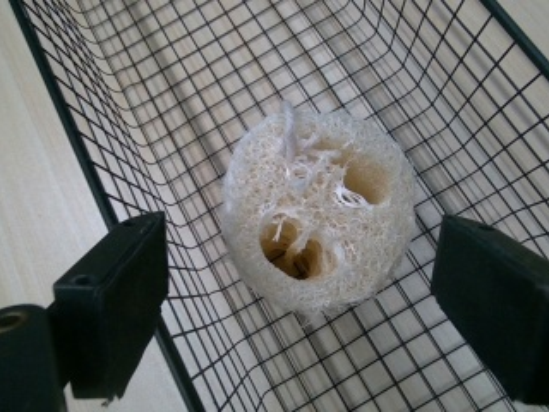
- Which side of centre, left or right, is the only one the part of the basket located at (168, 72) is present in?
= left
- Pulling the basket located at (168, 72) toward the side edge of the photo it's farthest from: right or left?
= right
